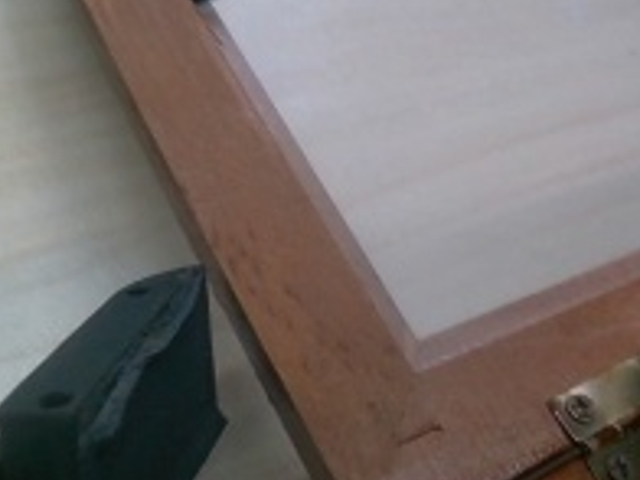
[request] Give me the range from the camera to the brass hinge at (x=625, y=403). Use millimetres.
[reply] roughly 82 mm
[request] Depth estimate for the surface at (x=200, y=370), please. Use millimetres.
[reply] roughly 90 mm
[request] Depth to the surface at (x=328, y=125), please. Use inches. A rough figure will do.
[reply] roughly 7 in
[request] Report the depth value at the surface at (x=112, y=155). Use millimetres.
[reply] roughly 149 mm
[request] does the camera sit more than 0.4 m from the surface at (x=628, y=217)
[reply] no
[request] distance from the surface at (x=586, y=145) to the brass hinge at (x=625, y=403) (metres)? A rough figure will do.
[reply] roughly 0.12 m
